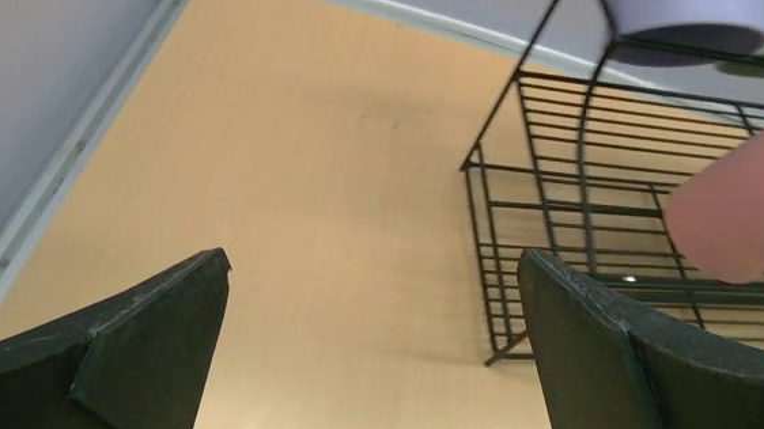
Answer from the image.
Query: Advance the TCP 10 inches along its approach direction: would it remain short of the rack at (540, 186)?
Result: nope
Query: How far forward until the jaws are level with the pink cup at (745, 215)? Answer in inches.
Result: 4.3 inches
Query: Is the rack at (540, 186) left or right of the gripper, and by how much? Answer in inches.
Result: 4.2 inches right
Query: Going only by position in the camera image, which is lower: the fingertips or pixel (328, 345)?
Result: pixel (328, 345)
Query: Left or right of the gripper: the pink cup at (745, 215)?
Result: right
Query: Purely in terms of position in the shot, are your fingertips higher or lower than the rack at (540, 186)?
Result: lower
